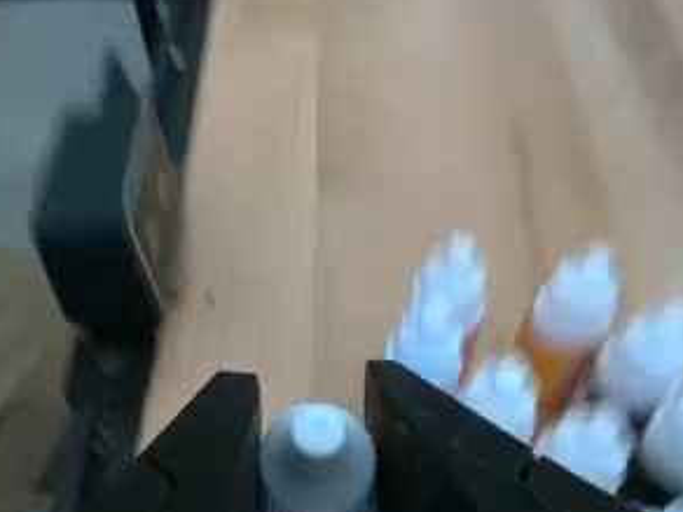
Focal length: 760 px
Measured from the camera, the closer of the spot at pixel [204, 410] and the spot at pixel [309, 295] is the spot at pixel [204, 410].
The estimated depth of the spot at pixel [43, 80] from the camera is 1517 mm.
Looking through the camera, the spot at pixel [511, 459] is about 78 mm away.
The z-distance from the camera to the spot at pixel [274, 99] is 286 mm.
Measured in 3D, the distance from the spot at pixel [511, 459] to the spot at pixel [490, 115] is 221 mm.
